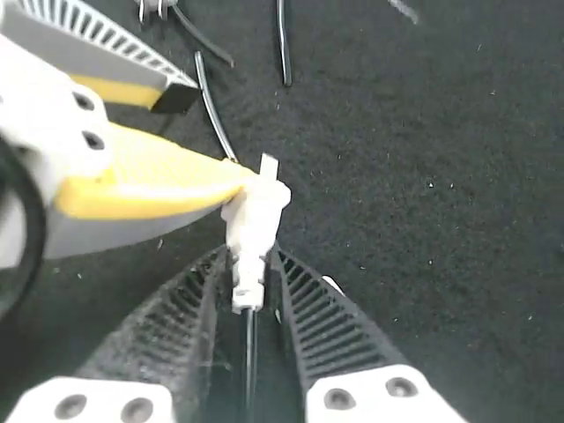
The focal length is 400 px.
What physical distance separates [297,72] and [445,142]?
0.313ft

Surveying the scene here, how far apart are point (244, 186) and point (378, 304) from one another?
107mm

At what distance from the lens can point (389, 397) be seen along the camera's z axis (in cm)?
7.3

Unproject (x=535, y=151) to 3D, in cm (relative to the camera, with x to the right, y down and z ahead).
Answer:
(15.6, -3.3, 24.3)

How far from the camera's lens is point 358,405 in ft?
0.23

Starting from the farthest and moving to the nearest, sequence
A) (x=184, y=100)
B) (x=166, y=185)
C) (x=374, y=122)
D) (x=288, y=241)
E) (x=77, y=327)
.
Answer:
(x=374, y=122), (x=288, y=241), (x=77, y=327), (x=184, y=100), (x=166, y=185)

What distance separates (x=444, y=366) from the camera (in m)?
0.19

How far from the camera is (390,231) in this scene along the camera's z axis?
0.21 meters

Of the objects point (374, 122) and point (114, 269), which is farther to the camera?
point (374, 122)

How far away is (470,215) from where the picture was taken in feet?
0.72

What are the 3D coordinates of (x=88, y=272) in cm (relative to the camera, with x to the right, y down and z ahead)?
(-8.3, 2.9, 17.8)

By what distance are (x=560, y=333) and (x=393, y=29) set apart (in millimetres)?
200

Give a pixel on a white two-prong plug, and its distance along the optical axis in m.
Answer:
(255, 221), 0.122 m

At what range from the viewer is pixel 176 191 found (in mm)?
96

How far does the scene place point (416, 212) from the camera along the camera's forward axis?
215 mm

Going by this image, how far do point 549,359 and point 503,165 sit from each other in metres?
0.11

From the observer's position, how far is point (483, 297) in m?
0.20

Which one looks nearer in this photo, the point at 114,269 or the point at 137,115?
the point at 114,269
